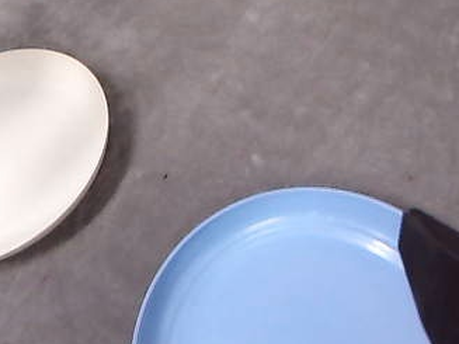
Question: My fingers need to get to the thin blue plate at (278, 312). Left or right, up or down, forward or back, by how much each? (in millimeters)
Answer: 65 millimetres to the right, 193 millimetres down, 196 millimetres forward

